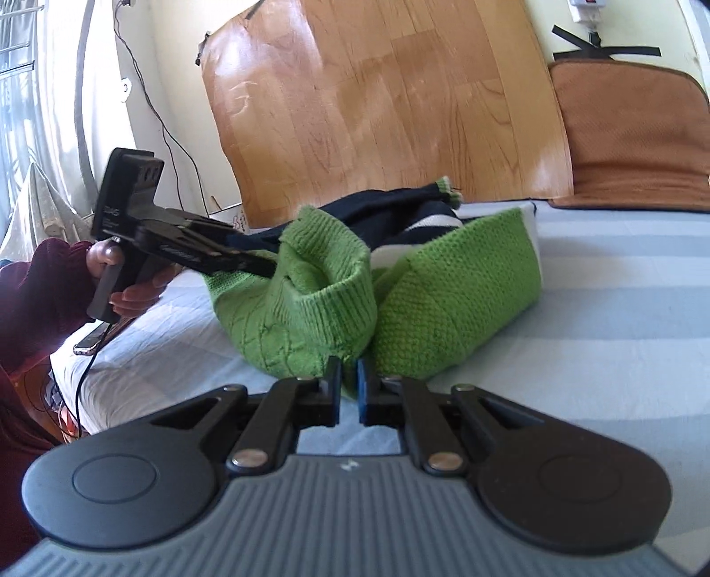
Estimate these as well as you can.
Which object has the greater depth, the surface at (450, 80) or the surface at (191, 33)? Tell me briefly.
the surface at (191, 33)

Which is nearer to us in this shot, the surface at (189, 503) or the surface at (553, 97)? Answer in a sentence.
The surface at (189, 503) is nearer.

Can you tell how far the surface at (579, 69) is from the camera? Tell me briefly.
Roughly 339mm.

